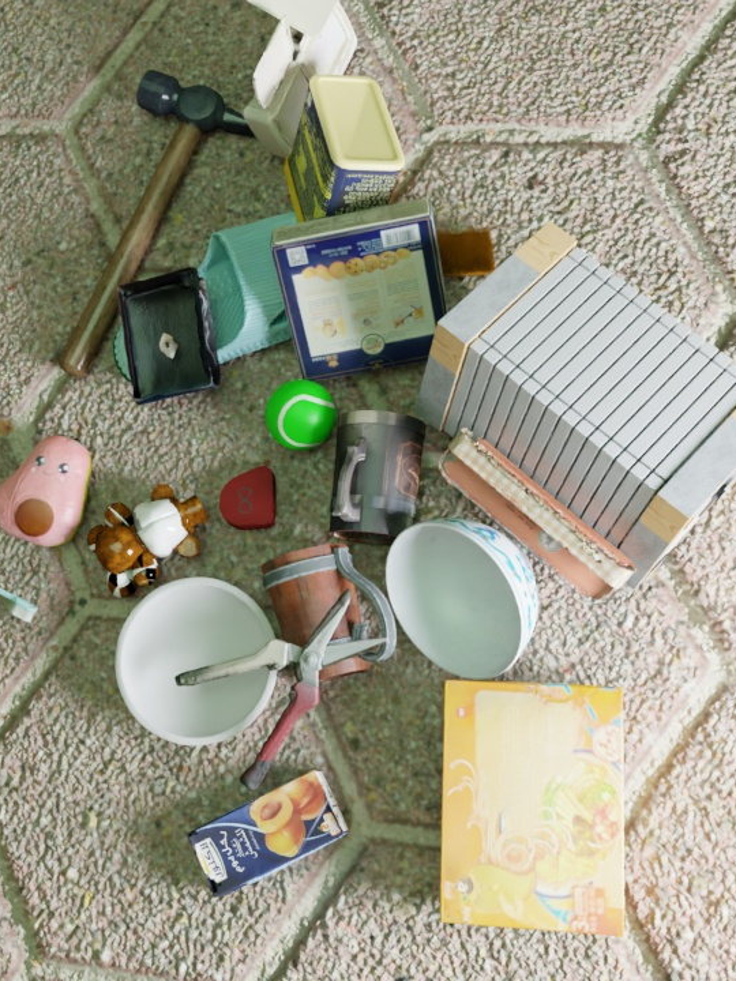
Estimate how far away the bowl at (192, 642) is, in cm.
113.6
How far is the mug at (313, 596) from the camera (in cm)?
109.4
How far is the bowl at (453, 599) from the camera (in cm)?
107.3
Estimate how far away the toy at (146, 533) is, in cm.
116.7
